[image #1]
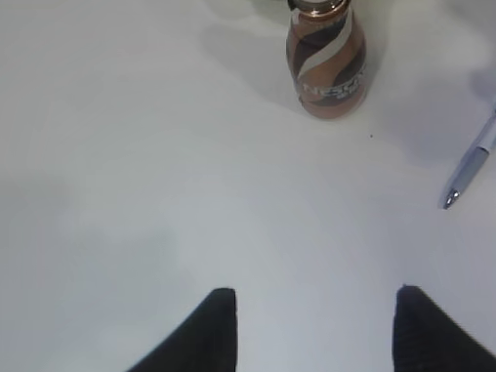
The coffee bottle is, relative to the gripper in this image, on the right.
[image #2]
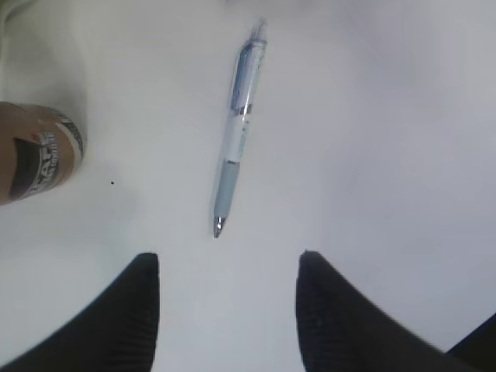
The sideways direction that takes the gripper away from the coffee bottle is right.
